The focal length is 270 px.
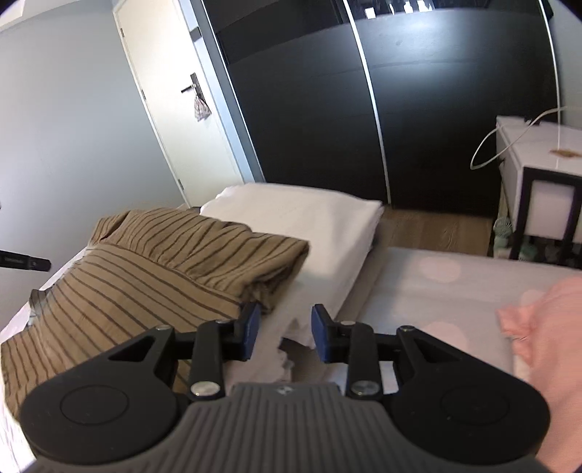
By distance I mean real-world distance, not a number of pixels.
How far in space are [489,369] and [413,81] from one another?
1.275 metres

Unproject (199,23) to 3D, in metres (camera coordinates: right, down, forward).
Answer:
(-0.525, -1.342, 1.145)

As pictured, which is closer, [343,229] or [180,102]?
[343,229]

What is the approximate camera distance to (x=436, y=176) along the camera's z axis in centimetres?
116.3

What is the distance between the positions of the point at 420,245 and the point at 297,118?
3.027 ft

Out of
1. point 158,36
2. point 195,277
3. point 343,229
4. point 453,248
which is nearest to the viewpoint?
point 195,277

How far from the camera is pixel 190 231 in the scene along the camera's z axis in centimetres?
23.9

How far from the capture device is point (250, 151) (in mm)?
1658

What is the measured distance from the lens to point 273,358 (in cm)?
23.0

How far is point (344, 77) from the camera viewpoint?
1.093 metres

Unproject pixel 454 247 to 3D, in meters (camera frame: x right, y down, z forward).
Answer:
(0.737, 0.005, 1.032)

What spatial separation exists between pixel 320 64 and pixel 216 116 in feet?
2.530

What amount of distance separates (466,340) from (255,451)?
36.2 centimetres

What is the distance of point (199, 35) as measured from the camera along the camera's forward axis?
3.908ft

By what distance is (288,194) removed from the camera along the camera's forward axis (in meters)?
0.446

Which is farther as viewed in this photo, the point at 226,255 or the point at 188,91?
the point at 188,91

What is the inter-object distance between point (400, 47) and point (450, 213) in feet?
2.842

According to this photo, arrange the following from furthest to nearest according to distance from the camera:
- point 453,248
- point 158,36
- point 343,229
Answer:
point 158,36 → point 453,248 → point 343,229

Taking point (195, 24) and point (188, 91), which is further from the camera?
point (188, 91)

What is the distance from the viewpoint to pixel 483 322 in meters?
0.296

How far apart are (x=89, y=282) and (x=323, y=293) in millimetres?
237

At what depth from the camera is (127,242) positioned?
240 millimetres

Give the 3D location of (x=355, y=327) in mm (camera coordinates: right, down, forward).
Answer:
(25, 29, 92)
